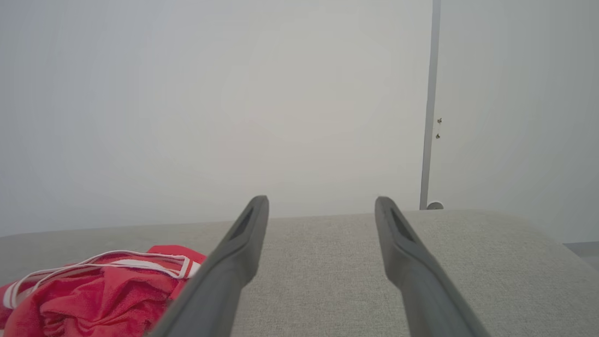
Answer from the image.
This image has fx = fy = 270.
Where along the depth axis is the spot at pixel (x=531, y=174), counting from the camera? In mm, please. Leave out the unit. 608
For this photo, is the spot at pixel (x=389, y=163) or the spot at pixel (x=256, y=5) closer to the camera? spot at pixel (x=256, y=5)
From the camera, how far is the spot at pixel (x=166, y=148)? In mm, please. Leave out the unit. 614
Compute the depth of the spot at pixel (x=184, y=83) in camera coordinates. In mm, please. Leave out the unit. 566
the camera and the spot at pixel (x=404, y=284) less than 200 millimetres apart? yes
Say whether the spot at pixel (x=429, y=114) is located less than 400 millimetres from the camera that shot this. no
